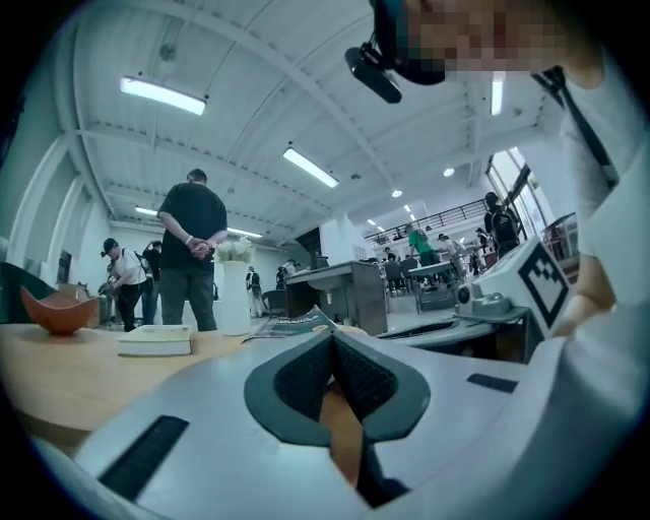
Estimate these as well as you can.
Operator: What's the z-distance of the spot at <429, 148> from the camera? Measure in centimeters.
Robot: About 230 centimetres.
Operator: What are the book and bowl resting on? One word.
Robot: Table
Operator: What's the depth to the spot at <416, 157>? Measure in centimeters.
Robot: I'd say 256 centimetres.
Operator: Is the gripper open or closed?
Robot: Closed, or nearly so; the tips meet
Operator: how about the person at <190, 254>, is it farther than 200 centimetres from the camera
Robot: no
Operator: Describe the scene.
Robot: A wide-angle view shows a large, bright indoor hall with a white ceiling and strip lights. A wooden table holds a reddish-brown bowl, a book and a white vase of flowers, while a person in dark clothes stands behind it with hands clasped behind their back. Other people and tables are in the background, and someone with a blurred face leans in at the upper right.
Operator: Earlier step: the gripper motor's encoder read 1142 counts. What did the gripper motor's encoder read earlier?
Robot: 1142 counts
